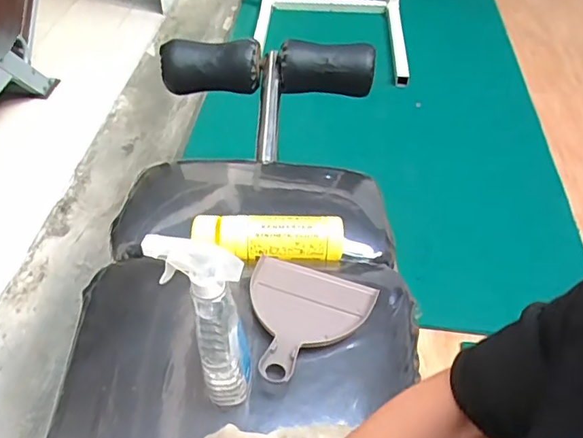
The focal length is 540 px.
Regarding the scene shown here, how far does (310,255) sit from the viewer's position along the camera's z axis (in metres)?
0.787

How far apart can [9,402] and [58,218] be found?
63.9 centimetres

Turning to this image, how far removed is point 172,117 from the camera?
205.1 centimetres

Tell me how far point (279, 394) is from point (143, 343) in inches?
7.44

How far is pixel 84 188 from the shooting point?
1.747 meters

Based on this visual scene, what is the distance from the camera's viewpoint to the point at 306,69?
1317 mm

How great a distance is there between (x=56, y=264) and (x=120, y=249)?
2.589 ft

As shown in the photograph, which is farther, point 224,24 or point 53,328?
point 224,24

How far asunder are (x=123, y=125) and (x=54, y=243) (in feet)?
2.085

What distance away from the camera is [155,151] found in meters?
1.970

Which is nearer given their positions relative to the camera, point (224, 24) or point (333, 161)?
point (333, 161)

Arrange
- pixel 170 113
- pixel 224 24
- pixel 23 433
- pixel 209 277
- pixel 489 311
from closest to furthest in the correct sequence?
pixel 209 277 < pixel 23 433 < pixel 489 311 < pixel 170 113 < pixel 224 24

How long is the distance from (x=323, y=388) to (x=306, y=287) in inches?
5.52

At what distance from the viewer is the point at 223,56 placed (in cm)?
131.5

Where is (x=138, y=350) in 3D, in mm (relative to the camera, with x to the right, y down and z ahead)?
(-191, 165, 658)

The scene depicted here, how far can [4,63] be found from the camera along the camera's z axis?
2.309 m

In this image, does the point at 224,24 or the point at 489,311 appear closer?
the point at 489,311

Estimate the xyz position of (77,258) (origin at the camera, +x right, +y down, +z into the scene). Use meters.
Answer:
(-0.621, 0.113, 1.523)

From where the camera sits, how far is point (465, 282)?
1.837 metres

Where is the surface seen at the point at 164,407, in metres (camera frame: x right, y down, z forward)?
(-0.147, 0.217, 0.603)

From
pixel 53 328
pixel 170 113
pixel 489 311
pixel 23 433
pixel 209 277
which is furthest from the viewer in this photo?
pixel 170 113

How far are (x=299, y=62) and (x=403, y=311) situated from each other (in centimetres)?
77.2

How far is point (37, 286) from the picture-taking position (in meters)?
1.451
